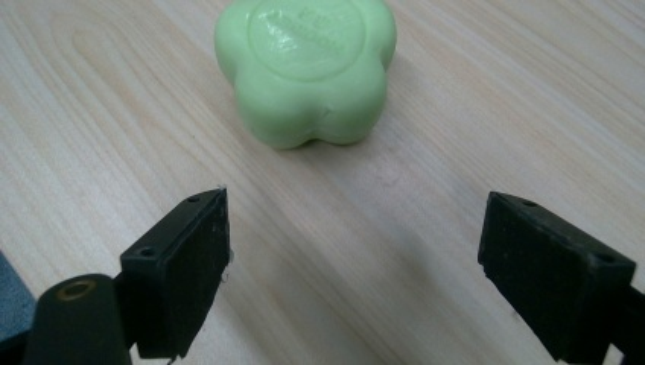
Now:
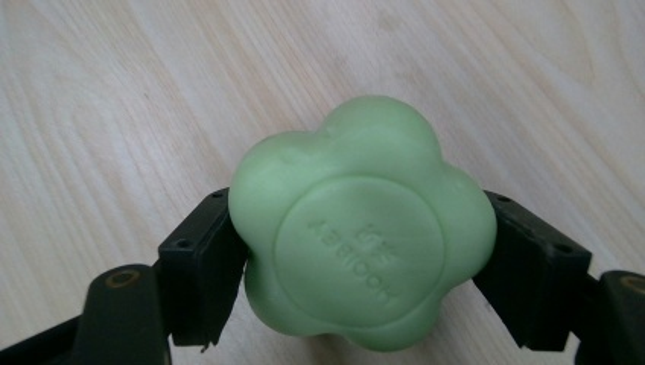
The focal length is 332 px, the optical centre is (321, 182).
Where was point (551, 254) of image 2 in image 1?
on the gripper
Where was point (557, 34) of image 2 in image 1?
out of view
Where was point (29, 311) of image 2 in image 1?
[44, 194]
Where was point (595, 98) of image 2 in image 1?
out of view
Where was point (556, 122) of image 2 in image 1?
out of view
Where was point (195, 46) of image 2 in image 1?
out of view
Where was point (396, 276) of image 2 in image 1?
[346, 38]
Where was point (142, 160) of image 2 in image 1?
[134, 60]
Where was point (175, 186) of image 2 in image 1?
[165, 74]
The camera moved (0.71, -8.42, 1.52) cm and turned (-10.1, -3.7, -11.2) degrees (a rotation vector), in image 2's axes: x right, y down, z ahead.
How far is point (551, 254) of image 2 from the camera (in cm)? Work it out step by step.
In image 1: it moves with the camera, so can't triangulate
Depth ≈ 6.4 cm
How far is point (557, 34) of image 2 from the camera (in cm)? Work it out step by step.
In image 1: out of view, so can't triangulate
Depth ≈ 12.5 cm
